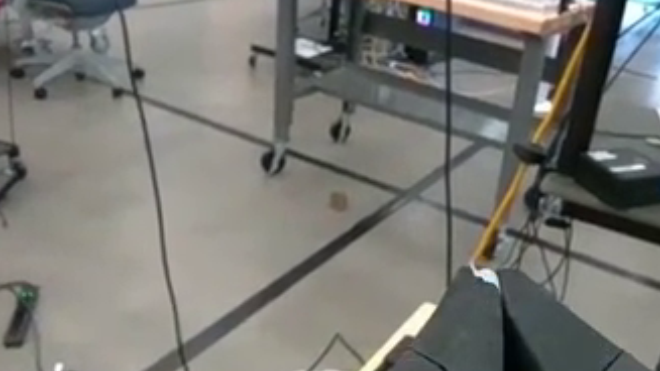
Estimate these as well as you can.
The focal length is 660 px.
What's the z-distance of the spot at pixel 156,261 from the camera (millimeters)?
approximately 2646 millimeters
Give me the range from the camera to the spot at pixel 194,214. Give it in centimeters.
approximately 296.7 centimeters
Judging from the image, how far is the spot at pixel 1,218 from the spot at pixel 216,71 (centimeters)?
approximately 213.8 centimeters
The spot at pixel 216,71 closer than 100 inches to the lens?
nope
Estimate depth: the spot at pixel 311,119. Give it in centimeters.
approximately 405.9 centimeters
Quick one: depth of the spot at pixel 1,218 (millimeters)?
approximately 2827 millimeters
